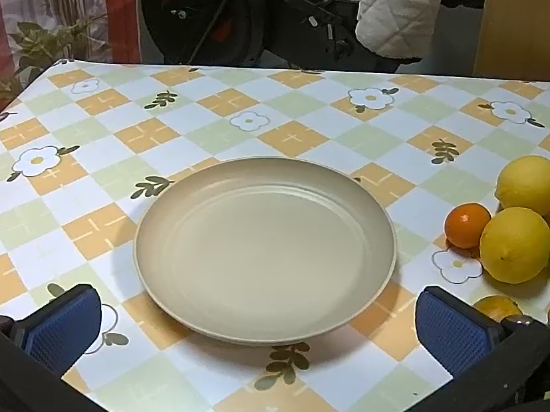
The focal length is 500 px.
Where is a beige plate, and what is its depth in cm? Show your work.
Location: (201, 295)
Edges: (134, 251), (397, 251)
Apparent span = 397 - 134 = 263 px
Physical span: about 19.5 cm
Distance from the camera = focal length * physical span / apparent span = 500 * 19.5 / 263 = 37.1 cm
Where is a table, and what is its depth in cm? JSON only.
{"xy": [201, 122], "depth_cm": 55.6}
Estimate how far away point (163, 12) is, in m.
1.523
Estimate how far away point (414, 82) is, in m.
0.631
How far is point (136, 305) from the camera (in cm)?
35.1
